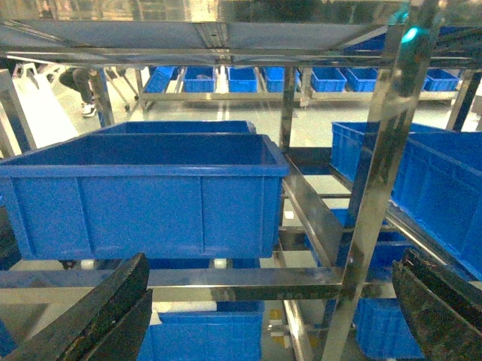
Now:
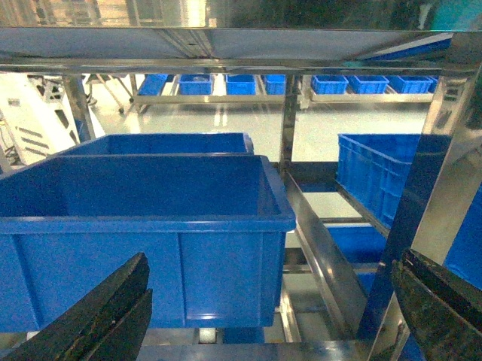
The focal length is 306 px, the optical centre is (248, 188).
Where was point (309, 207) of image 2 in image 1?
[304, 181]
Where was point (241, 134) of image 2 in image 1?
[244, 122]
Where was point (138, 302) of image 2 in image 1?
on the gripper
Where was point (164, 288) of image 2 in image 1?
[188, 223]
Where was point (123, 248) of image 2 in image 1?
[157, 189]
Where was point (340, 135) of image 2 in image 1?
[333, 123]
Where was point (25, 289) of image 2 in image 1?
[82, 221]
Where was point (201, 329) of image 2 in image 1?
[216, 260]
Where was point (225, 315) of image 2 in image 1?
[234, 246]
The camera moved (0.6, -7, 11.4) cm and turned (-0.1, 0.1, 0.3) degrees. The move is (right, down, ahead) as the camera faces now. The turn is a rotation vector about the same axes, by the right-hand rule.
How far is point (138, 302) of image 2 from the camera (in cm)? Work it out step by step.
In image 1: it moves with the camera, so can't triangulate
Estimated depth ≈ 9.3 cm
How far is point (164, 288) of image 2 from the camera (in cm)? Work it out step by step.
In image 1: (188, 223)
Lens distortion: small
With the camera's turn undone = (188, 223) rotated by (0.1, -0.1, -0.3) degrees = (188, 223)
Disparity in y = 223 - 288 = -65 px
Pixels from centre = 223 - 188 = 35 px
Depth = (focal length · move down - pixels from centre · move ahead) / disparity = (306 · (-7) - 35 · 11.4) / (-65) = (-2142 - 399) / (-65) = -2541 / (-65) = 39.1 cm
